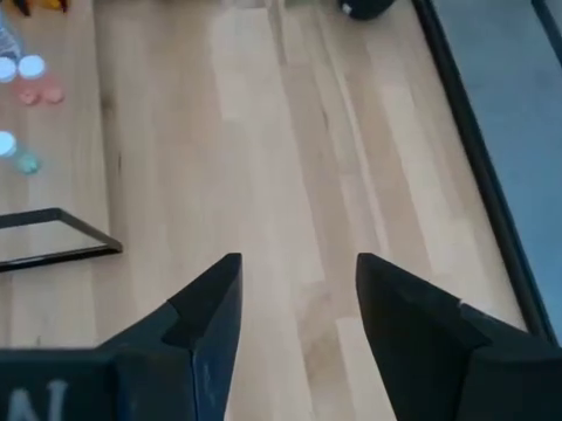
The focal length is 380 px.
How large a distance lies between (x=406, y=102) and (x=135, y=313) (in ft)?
1.57

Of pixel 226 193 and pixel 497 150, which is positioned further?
pixel 497 150

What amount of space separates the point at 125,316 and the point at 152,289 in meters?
0.04

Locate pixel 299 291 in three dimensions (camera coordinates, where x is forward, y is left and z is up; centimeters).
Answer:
(47.3, -2.2, -10.2)

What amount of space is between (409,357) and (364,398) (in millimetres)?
426

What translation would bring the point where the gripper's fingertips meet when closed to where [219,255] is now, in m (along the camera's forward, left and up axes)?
(0.362, 0.082, -0.039)

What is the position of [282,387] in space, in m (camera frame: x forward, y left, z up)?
(0.440, -0.001, -0.207)

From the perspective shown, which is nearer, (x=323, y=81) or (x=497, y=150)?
(x=323, y=81)

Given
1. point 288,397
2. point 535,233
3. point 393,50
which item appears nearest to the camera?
point 288,397

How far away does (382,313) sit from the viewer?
8.8 centimetres

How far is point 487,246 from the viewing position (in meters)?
0.52

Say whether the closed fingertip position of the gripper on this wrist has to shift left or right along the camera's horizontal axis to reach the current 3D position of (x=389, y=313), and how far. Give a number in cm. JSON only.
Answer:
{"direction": "right", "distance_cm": 2.0}

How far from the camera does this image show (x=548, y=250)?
1512 mm

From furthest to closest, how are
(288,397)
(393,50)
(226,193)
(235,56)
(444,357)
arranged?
(393,50) > (235,56) > (226,193) > (288,397) > (444,357)

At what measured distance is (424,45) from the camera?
1.977ft

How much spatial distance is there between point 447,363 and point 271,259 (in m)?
0.42

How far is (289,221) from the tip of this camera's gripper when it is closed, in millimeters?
386

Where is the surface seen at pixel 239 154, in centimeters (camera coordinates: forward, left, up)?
(51.2, 5.8, 7.6)

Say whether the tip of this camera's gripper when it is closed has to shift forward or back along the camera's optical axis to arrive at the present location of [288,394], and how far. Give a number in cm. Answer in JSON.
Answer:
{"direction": "forward", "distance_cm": 32.9}

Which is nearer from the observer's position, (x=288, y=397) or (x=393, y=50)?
(x=288, y=397)

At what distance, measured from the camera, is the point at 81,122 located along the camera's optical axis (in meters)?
0.45

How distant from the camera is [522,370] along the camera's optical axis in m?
0.05

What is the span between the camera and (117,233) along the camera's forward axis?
1.511ft

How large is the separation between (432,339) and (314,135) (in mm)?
484

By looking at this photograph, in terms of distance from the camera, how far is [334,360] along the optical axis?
0.46 meters

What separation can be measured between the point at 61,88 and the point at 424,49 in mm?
531

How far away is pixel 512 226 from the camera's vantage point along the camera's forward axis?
1.717 feet
